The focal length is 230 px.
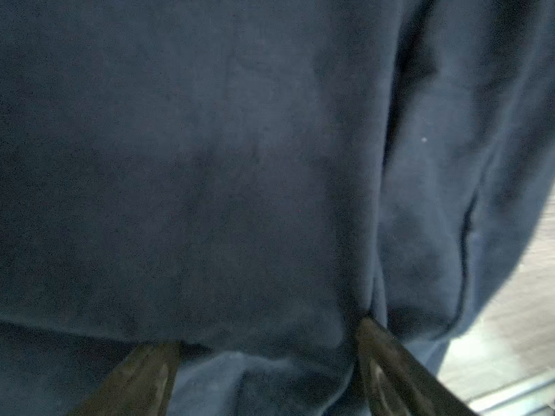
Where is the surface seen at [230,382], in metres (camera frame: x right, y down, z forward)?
(-0.021, 0.073, 0.104)

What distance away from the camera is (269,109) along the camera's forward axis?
0.08 metres

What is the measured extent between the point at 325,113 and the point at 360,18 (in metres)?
0.03

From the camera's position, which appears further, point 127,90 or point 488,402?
point 488,402

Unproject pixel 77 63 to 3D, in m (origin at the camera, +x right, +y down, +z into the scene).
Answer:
(-0.062, -0.042, 0.067)

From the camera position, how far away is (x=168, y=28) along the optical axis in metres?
0.07

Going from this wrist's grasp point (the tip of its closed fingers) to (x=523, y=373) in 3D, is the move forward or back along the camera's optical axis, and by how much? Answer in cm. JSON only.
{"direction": "forward", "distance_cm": 11.9}

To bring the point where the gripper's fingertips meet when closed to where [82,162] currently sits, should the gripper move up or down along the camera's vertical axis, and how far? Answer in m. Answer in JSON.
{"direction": "up", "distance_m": 0.063}

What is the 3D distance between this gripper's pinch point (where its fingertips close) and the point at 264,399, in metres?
0.04

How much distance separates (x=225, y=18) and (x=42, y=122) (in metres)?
0.07

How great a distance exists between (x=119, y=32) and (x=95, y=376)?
112mm

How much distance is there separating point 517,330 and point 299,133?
230 millimetres

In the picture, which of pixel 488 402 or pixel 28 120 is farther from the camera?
pixel 488 402

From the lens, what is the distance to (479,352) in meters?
0.18

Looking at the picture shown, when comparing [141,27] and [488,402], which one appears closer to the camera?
[141,27]

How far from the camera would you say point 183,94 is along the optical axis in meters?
0.07

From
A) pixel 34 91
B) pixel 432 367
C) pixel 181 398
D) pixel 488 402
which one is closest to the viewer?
pixel 34 91

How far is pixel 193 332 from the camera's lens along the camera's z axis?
0.301 feet

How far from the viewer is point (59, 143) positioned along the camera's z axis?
0.234ft

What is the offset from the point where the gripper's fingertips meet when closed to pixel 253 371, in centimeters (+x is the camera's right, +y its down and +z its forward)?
(-0.4, 2.1, 1.3)

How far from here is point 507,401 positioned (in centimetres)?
21.6

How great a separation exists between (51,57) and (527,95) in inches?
6.76

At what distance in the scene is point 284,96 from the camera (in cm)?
8.1

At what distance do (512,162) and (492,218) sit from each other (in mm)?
24

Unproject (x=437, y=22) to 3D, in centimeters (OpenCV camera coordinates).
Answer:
(5.5, -6.0, 8.2)

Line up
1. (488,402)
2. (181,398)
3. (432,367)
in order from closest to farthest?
1. (181,398)
2. (432,367)
3. (488,402)

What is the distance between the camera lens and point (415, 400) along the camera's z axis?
0.07 meters
